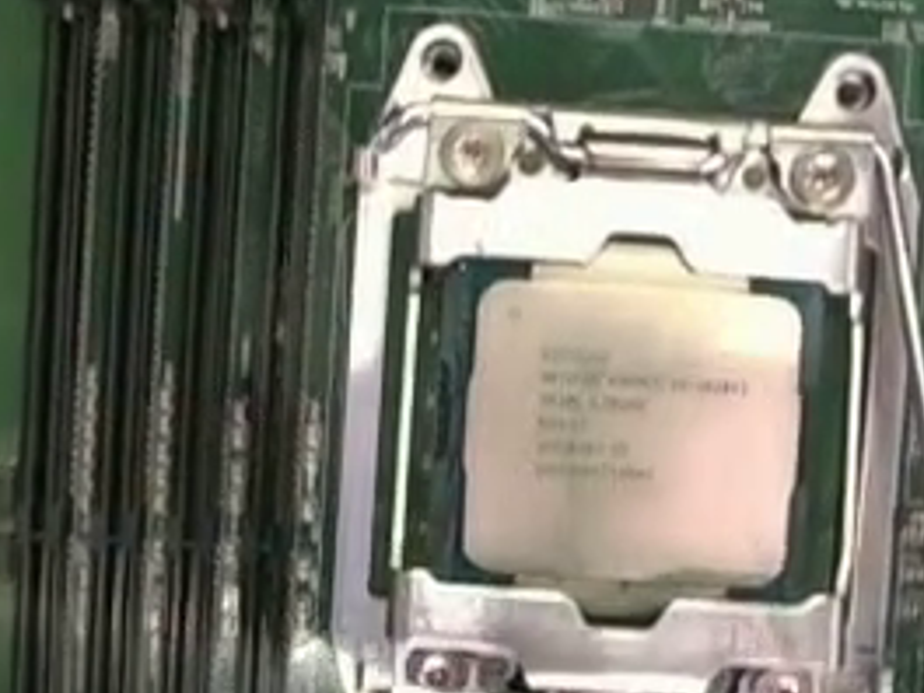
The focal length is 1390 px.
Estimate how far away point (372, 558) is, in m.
0.19
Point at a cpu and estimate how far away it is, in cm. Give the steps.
Pixel: (638, 435)
Edge pixels: (468, 419), (796, 443)
Size in the image = √((796 − 468)² + (443 − 419)²) = 329 px
Actual size ≈ 4.4 cm
Depth = focal length × actual size / size in the image = 1390 × 4.4 / 329 = 18.6 cm
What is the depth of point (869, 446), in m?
0.19
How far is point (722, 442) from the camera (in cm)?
18.5
